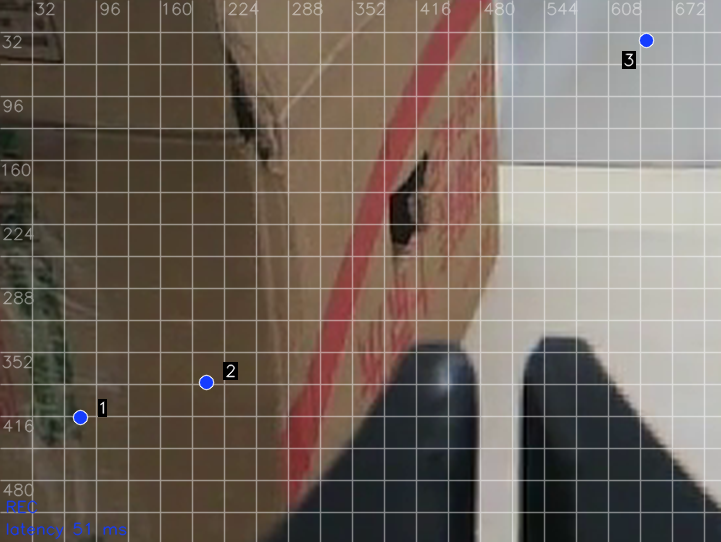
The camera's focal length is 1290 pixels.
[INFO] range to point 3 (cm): 65.3
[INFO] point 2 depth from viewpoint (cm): 35.4
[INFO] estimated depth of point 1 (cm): 37.0
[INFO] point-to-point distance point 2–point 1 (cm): 4.0
